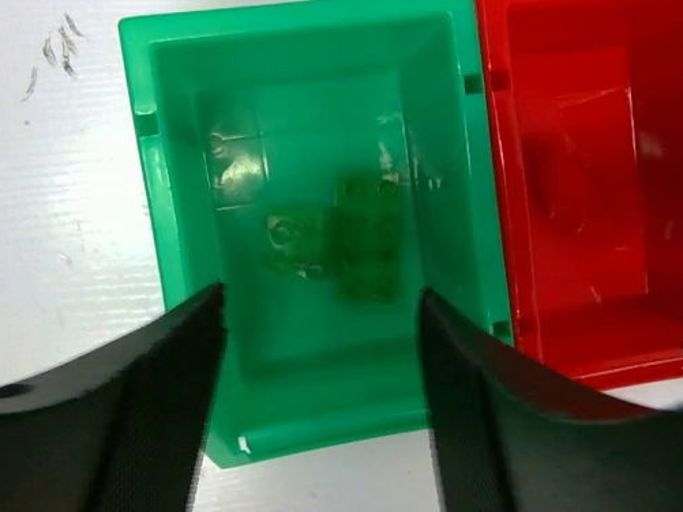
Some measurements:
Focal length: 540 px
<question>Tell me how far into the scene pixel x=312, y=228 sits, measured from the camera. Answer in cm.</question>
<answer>Approximately 24.7 centimetres</answer>
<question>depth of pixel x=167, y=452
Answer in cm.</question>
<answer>Approximately 10.1 centimetres</answer>
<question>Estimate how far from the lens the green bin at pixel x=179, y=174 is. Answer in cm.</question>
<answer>Approximately 18.5 centimetres</answer>
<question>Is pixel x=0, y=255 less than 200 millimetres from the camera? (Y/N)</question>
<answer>N</answer>
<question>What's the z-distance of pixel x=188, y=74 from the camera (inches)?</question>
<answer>Approximately 8.1 inches</answer>
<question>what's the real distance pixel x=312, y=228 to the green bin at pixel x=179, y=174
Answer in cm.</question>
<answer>Approximately 7.7 centimetres</answer>
